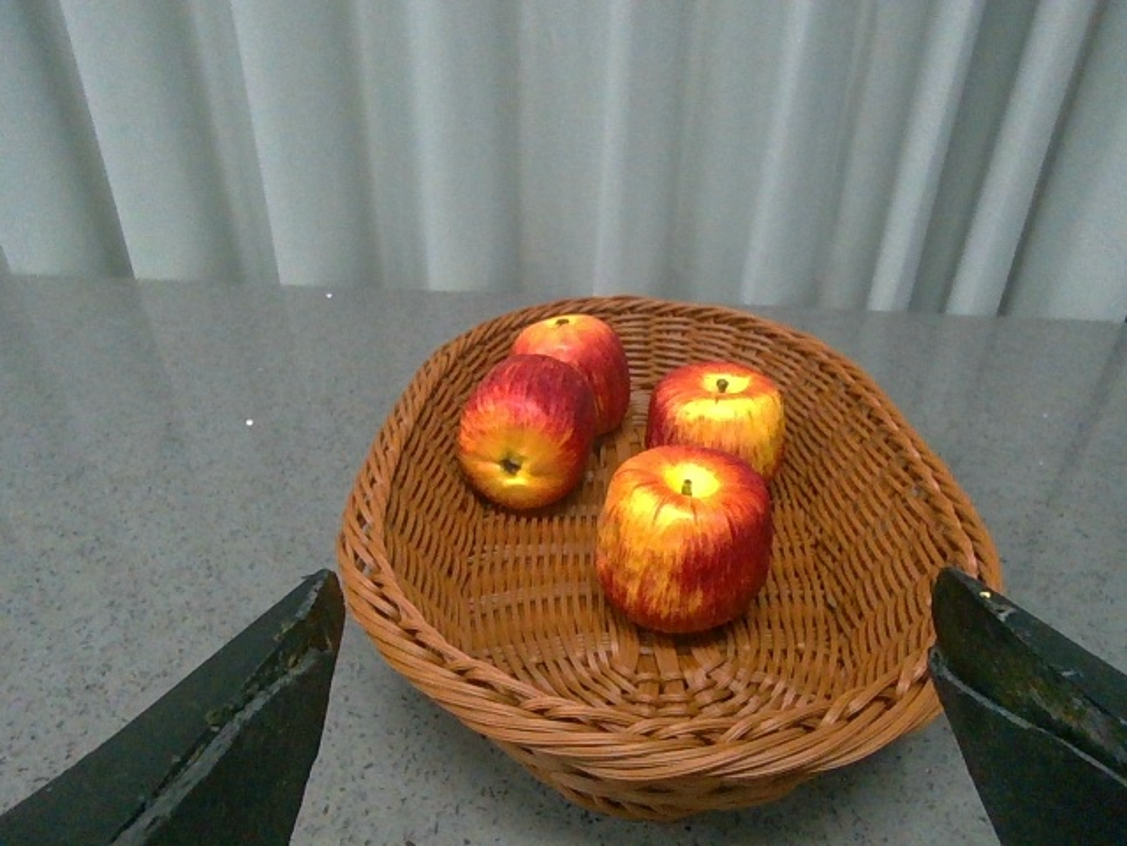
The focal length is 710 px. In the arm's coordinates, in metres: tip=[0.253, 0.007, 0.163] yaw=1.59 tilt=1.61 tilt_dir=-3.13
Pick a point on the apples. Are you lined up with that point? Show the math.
Apples: at (685, 538)
Spot straight below the gripper: below the image
Error right in the image ≈ 0.036 m
Error up in the image ≈ 0.119 m
Image right, in the arm's axes = (cos(yaw), sin(yaw)) = (cos(1.59), sin(1.59)) = (-0.019, 1.000)
Image up, in the arm's axes = (-sin(yaw), cos(yaw)) = (-1.000, -0.019)
Move = error right · image right + error up · image up = 0.036 · (-0.019, 1.000) + 0.119 · (-1.000, -0.019) = (-0.120, 0.034) m
Target = tip + move = (0.253, 0.007) + (-0.120, 0.034) = (0.133, 0.041) m
Distance to move = √((-0.120)² + 0.034²) = 0.125 m
Lined up (within 0.02 m)? 0.125 ≥ 0.02, so no
